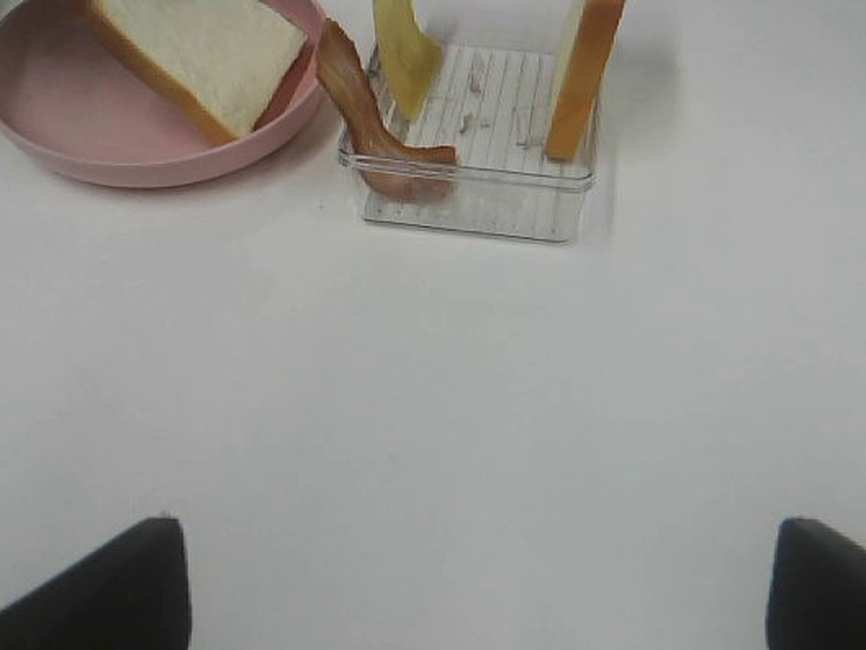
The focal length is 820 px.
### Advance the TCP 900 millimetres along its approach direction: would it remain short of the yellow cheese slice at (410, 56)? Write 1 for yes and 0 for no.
0

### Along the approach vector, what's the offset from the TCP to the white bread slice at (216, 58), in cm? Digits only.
41.8

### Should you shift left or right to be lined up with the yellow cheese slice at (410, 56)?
left

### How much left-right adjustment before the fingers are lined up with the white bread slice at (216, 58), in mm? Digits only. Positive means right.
-147

